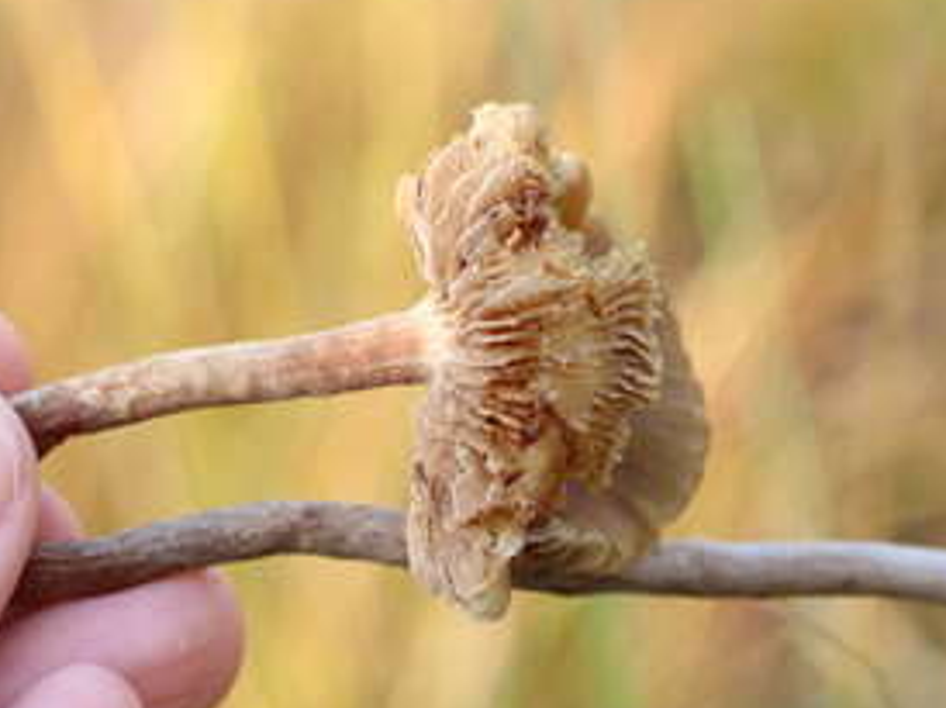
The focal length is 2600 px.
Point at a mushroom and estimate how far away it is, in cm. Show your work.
Position in the image: (495, 374)
Endpoints: (25, 395), (695, 381)
Apparent size = √((695 - 25)² + (395 - 381)²) = 670 px
True size ≈ 5.1 cm
Depth = focal length · true size / apparent size = 2600 · 5.1 / 670 = 19.8 cm
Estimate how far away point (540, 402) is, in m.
0.195
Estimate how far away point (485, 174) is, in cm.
19.6
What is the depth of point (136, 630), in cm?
21.3
